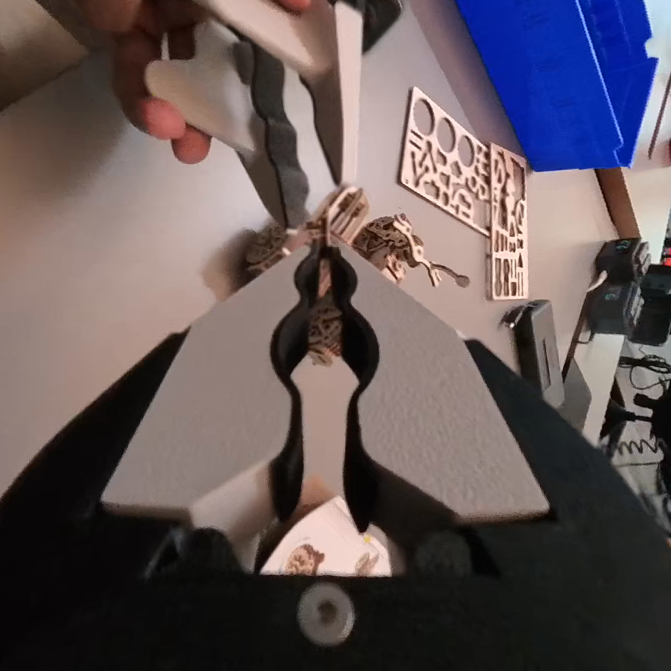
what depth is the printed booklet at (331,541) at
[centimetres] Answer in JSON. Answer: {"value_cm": 30.7}
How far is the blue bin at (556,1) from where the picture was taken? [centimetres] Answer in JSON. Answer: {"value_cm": 38.9}
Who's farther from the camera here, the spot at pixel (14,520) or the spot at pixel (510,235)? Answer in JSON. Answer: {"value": "spot at pixel (510,235)"}
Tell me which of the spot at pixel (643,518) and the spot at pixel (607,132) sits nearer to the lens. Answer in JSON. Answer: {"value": "spot at pixel (643,518)"}
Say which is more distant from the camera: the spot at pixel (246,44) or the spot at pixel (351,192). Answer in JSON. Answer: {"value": "spot at pixel (351,192)"}
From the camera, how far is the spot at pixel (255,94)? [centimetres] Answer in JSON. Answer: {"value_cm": 18.5}
